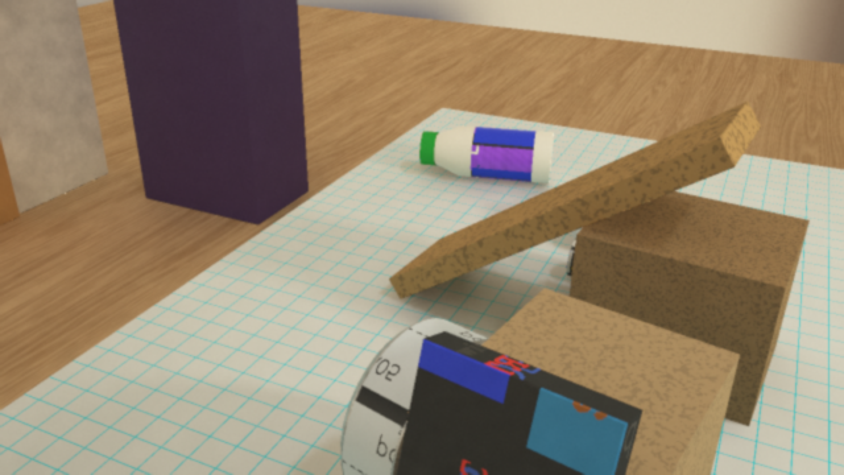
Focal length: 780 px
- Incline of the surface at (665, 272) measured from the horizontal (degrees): 90
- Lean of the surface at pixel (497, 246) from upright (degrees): 0
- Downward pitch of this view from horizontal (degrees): 27
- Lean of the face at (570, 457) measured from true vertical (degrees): 17
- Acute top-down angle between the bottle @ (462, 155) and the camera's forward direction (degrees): 79
